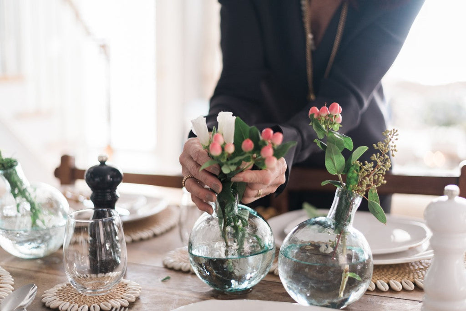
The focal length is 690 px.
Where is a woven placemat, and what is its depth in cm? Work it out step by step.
Location: (389, 275)
Edges: (269, 271), (423, 277)
Size in pixels = √((423 - 269)² + (277 - 271)²) = 154 px
Real size ≈ 23.5 cm
Distance from the camera = focal length · real size / size in pixels = 690 · 23.5 / 154 = 105.3 cm
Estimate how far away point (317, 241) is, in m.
0.917
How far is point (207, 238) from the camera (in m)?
0.949
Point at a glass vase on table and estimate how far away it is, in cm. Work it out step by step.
Location: (231, 246)
Edges: (227, 186), (234, 293)
Size in pixels = √((234 - 227)² + (293 - 186)²) = 107 px
Real size ≈ 14.9 cm
Distance from the camera = focal length · real size / size in pixels = 690 · 14.9 / 107 = 96.1 cm
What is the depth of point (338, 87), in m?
1.334
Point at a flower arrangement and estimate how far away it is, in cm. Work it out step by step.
Location: (352, 170)
Edges: (338, 104), (361, 278)
Size in pixels = √((361 - 338)² + (278 - 104)²) = 176 px
Real size ≈ 23.4 cm
Distance from the camera = focal length · real size / size in pixels = 690 · 23.4 / 176 = 91.7 cm
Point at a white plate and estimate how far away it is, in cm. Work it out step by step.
Location: (369, 227)
Edges: (268, 221), (429, 236)
Size in pixels = √((429 - 268)² + (236 - 221)²) = 162 px
Real size ≈ 27.7 cm
Distance from the camera = focal length · real size / size in pixels = 690 · 27.7 / 162 = 118.0 cm
